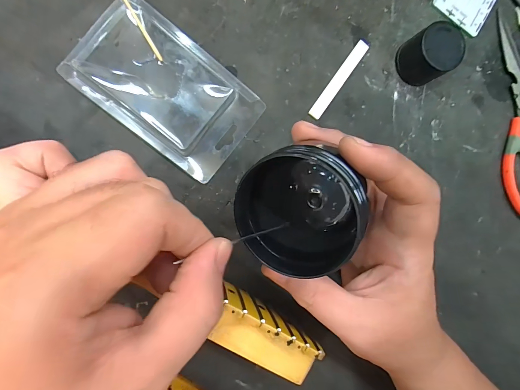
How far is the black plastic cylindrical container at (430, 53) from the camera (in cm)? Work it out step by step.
Edge pixels: (398, 74), (462, 33)
True size ≈ 6.6 cm
Apparent size = √((462 − 398)² + (74 − 33)²) = 76 px
Focal length ≈ 290 px
Distance = focal length × true size ÷ apparent size = 290 × 6.6 ÷ 76 = 25.2 cm
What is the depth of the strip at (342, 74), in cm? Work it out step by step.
Edge pixels: (365, 42), (312, 117)
True size ≈ 8.0 cm
Apparent size = √((365 − 312)² + (117 − 42)²) = 92 px
Distance = focal length × true size ÷ apparent size = 290 × 8.0 ÷ 92 = 25.2 cm
